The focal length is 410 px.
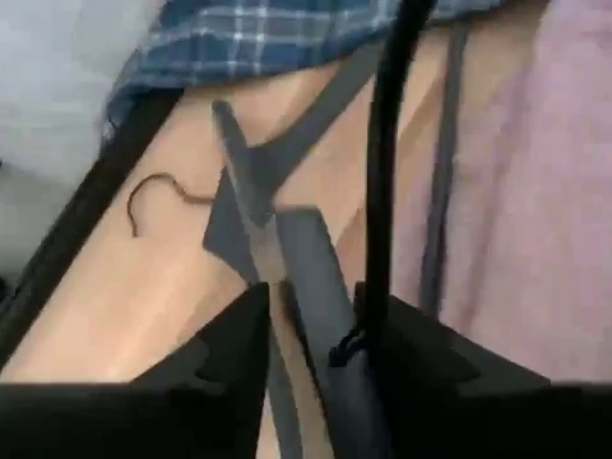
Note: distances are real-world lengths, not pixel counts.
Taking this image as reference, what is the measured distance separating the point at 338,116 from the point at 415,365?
0.821ft

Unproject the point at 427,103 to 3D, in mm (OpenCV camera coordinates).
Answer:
(80, -83, 279)

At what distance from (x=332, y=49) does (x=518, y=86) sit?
13.0 cm

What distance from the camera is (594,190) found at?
0.20 m

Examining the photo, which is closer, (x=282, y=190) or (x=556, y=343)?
(x=556, y=343)

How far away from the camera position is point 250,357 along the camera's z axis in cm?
7.0

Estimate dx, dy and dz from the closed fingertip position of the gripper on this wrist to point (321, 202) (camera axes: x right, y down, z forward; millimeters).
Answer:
(8, -39, 173)

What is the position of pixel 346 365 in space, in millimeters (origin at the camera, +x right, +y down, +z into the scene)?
(8, 29, 89)

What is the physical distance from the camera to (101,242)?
13.31 inches

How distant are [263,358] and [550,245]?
16.9cm

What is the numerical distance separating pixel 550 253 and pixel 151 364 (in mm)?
256

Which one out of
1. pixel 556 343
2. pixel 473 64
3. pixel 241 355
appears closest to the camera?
pixel 241 355

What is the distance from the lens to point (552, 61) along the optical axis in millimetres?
225

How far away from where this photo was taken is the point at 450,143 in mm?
246

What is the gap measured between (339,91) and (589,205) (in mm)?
172

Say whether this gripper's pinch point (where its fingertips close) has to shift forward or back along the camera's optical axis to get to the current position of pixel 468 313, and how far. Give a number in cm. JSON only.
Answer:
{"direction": "forward", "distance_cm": 9.6}

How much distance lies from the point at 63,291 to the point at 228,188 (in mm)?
174

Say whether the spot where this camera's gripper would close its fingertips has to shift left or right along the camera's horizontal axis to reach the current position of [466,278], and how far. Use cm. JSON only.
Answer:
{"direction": "right", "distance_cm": 7.7}

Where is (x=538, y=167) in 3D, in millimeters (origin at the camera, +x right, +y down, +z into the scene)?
(115, -31, 213)

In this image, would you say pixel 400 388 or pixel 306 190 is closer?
pixel 400 388

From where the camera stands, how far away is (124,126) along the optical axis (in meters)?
0.35

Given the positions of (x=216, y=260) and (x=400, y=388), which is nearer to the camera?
(x=400, y=388)

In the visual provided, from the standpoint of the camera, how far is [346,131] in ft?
0.97

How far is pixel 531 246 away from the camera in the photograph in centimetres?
20.2

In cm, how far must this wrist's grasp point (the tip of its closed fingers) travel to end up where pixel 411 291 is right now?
13.2

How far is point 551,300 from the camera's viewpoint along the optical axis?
19.5 centimetres

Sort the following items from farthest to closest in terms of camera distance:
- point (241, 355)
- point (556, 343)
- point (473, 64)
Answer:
point (473, 64) → point (556, 343) → point (241, 355)
